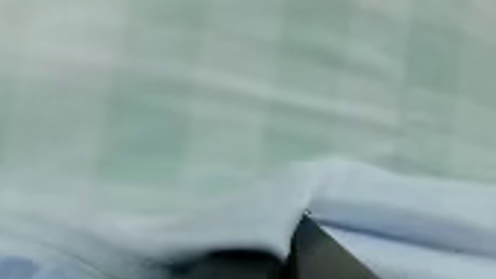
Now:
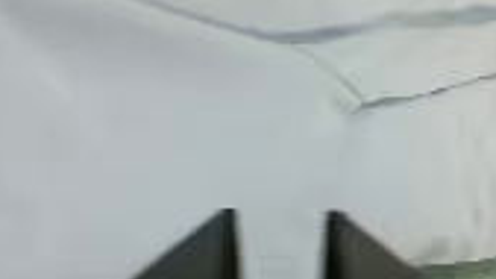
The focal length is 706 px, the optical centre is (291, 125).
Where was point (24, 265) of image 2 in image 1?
out of view
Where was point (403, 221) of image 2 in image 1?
out of view
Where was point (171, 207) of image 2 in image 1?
out of view
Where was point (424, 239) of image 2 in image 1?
out of view
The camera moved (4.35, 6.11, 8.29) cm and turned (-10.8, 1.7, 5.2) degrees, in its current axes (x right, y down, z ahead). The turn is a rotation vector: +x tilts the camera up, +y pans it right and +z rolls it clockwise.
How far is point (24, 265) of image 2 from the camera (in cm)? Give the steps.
Same point in image 1: out of view, so can't triangulate
Depth: about 26.3 cm
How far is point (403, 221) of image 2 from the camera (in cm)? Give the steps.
Same point in image 1: out of view, so can't triangulate
Depth: about 34.6 cm
